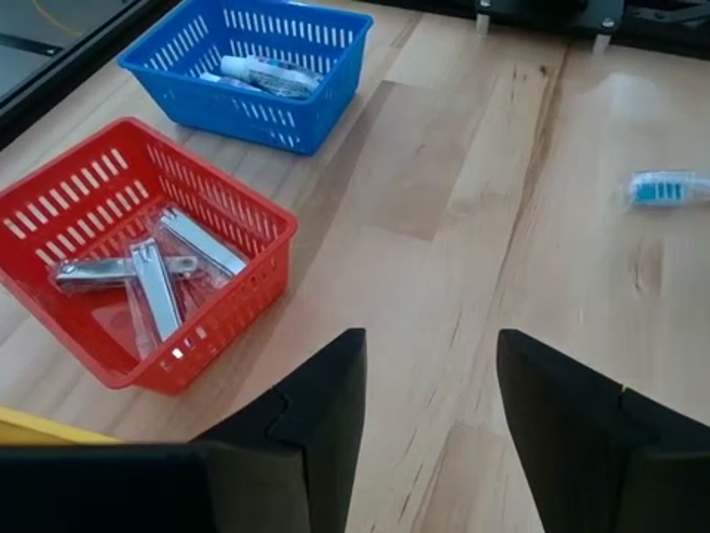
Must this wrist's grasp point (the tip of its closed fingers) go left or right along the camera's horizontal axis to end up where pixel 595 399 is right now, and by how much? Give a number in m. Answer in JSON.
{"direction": "right", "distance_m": 0.017}

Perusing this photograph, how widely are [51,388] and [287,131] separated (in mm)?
212

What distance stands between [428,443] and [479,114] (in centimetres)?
25.7

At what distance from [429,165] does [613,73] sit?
0.20 metres

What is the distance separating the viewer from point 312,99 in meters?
0.31

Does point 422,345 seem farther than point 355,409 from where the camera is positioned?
Yes

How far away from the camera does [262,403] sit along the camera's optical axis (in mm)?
73

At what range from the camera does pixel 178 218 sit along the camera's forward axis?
12.31 inches

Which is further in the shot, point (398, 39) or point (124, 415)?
point (398, 39)

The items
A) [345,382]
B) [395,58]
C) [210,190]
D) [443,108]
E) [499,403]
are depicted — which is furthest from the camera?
[395,58]

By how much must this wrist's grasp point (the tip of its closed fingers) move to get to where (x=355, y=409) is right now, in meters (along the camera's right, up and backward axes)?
(-0.018, -0.007, 0.017)

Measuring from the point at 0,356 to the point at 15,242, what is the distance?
0.07m

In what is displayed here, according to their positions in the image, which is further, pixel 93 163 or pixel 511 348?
pixel 93 163

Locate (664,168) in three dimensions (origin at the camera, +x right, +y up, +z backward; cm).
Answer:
(22.2, 7.0, -32.5)

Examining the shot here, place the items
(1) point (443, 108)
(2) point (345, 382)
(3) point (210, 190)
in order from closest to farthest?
1. (2) point (345, 382)
2. (3) point (210, 190)
3. (1) point (443, 108)

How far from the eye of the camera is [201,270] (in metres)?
0.29

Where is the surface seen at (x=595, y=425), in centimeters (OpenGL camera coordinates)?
(3.2, -2.1, -6.2)

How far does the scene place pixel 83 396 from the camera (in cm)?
26.6

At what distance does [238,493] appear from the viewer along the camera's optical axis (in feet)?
0.14

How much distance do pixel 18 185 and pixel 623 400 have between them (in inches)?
12.37

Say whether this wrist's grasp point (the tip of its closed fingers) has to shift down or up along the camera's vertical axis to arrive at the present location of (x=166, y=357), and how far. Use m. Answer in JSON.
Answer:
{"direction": "down", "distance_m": 0.021}

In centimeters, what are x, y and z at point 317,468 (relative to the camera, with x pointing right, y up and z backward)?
(-0.5, -2.8, -6.6)

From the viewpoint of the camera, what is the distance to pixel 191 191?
30.7 centimetres

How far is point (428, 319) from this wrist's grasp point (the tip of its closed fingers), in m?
0.17

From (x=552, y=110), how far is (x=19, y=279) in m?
0.38

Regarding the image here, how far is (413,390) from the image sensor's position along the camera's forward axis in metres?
0.25

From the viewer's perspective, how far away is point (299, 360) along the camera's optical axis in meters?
0.27
